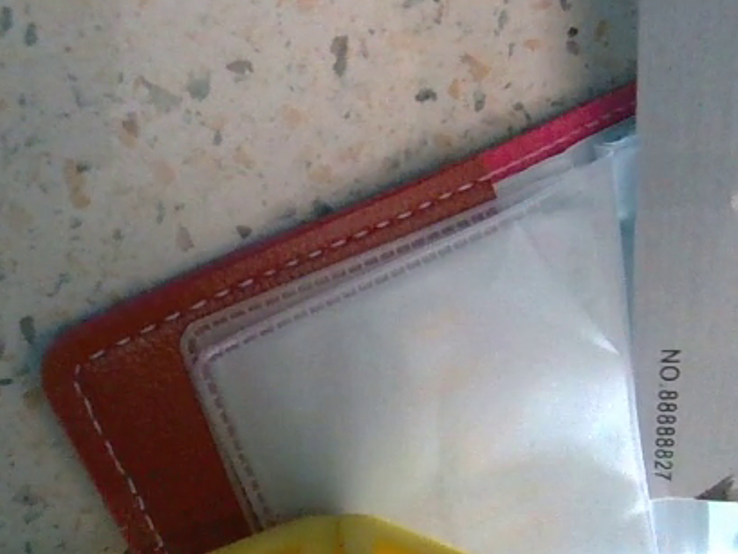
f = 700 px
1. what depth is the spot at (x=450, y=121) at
around 9.1 cm
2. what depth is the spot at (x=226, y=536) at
around 8.6 cm
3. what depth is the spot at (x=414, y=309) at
around 8.9 cm
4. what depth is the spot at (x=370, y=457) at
around 9.2 cm
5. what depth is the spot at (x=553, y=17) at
around 9.5 cm
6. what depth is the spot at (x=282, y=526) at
around 8.5 cm
